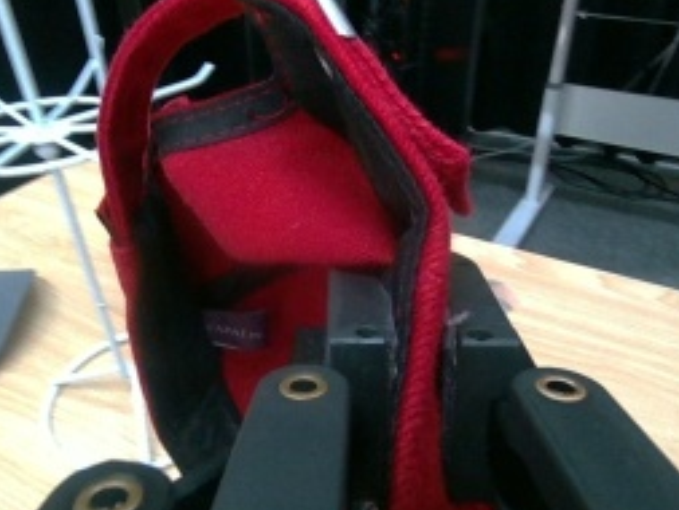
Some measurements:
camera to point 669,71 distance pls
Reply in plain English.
From the viewpoint of this photo, point 669,71 is 67.9 in away.
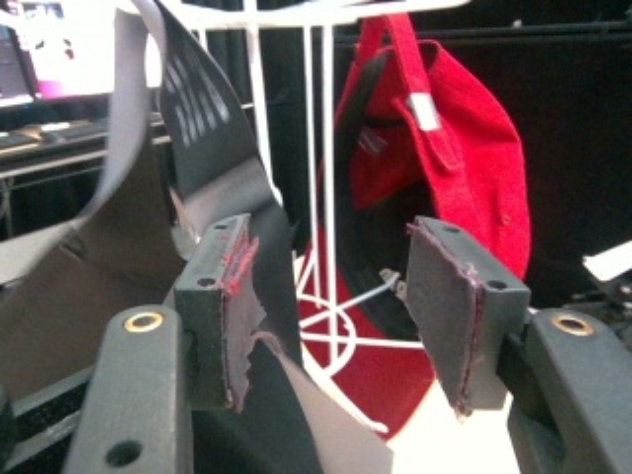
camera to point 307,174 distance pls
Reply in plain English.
From the viewpoint of this photo, point 307,174 is 67.4 in away.
